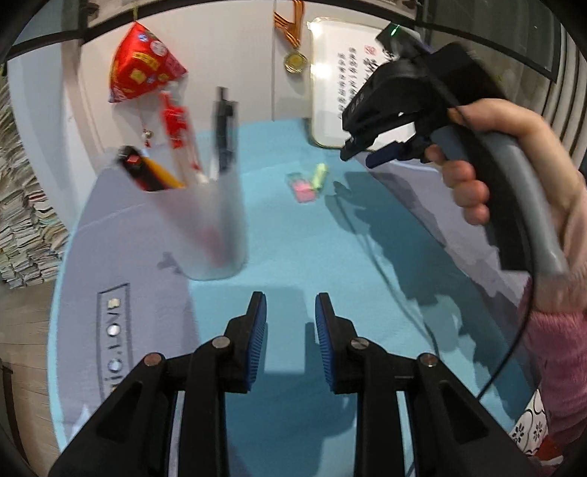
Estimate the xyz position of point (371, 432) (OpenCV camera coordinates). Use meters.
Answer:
(0.019, 0.048, 0.039)

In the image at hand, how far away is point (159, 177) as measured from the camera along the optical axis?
114mm

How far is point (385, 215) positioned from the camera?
0.246 m

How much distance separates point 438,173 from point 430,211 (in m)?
0.128

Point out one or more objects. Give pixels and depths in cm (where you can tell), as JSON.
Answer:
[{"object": "red pouch", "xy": [143, 68]}, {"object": "medal", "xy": [295, 61], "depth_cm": 48.1}, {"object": "translucent white pen cup", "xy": [214, 225], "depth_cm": 14.2}, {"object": "pink-and-teal eraser", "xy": [301, 186], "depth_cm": 25.3}, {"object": "green highlighter", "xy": [319, 176], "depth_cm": 26.4}]

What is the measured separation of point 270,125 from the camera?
15.81 inches

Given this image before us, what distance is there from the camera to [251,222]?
0.748 ft

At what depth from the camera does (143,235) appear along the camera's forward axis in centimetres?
20.9

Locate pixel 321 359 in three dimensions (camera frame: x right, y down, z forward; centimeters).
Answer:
(2.0, 8.3, 14.2)

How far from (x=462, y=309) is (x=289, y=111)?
64.8 centimetres

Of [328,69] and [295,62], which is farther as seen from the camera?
[295,62]

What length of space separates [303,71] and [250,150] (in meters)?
0.377

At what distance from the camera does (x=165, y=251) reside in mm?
198

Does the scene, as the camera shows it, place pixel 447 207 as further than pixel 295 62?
No

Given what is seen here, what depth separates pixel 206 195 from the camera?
12.3 centimetres

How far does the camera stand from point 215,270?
0.567 ft

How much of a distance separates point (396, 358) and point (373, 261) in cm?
13.8

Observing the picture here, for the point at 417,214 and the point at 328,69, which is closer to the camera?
the point at 417,214
